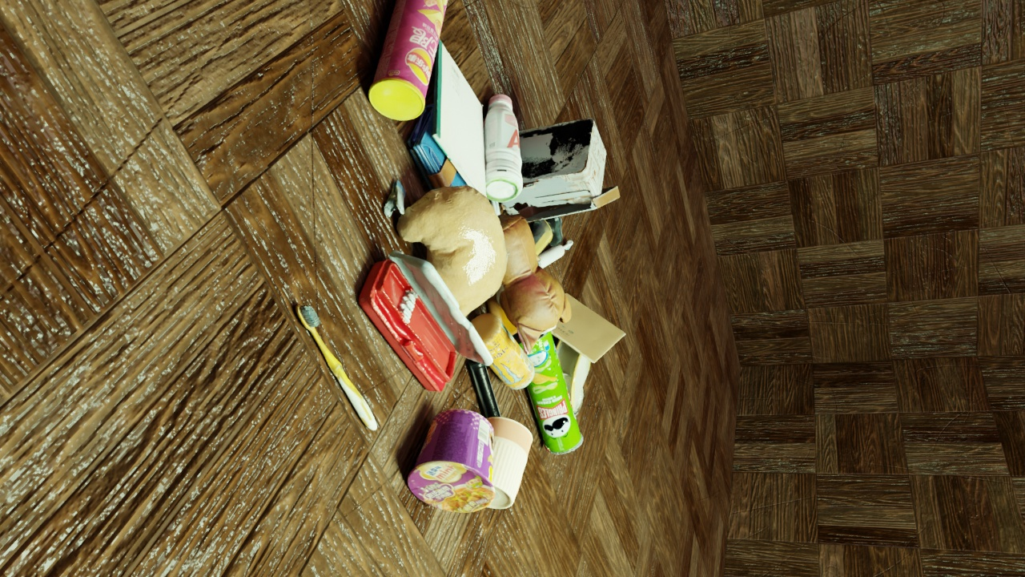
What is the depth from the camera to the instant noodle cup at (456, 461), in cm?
95.4
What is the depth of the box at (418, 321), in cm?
93.2
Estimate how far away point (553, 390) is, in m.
1.245
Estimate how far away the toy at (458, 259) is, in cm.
100.3
